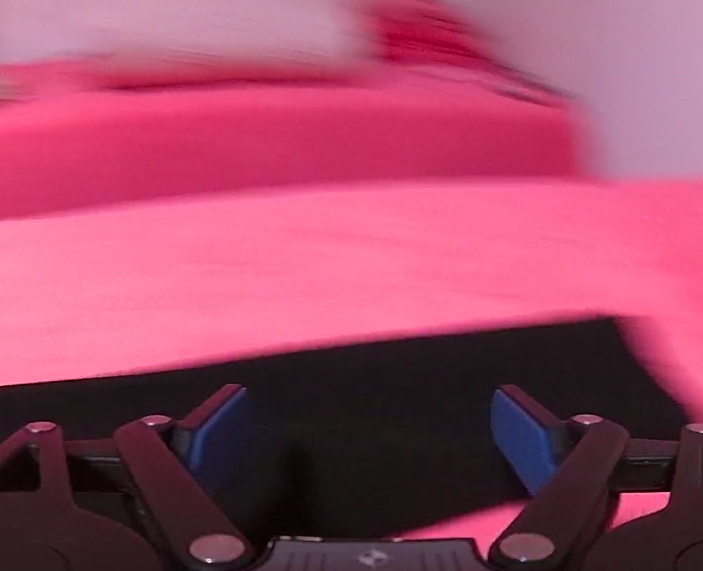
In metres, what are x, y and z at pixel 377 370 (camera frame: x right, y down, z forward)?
(0.012, 0.040, 0.243)

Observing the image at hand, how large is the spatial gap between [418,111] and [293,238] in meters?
0.581

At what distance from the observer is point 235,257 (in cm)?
31.3

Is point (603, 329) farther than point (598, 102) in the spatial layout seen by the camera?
No

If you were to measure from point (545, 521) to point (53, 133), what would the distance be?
0.859 metres

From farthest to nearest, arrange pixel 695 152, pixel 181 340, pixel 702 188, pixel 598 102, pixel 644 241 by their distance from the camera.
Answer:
pixel 598 102, pixel 695 152, pixel 702 188, pixel 644 241, pixel 181 340

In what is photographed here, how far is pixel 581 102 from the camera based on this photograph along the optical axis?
3.305ft

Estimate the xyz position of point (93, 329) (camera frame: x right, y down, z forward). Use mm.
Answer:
(-135, 24, 254)

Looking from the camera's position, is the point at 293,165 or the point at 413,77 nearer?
the point at 293,165

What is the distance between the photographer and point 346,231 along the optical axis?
0.345 m

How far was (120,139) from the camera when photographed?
74.1cm

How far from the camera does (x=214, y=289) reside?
0.288 metres

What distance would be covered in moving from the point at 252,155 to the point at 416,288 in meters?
0.568

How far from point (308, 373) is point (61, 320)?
142 millimetres

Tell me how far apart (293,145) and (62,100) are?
0.470 meters

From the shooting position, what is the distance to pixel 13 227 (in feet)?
1.137

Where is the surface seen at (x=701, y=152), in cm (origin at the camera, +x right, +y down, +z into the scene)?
(57.6, -21.6, 71.4)

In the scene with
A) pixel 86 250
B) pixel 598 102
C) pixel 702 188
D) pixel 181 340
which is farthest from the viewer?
pixel 598 102

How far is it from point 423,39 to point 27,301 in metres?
1.130

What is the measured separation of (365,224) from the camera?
1.160ft

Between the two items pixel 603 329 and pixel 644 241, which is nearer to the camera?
pixel 603 329

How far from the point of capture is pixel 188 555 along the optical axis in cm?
5.7

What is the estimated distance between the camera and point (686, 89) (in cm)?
72.3
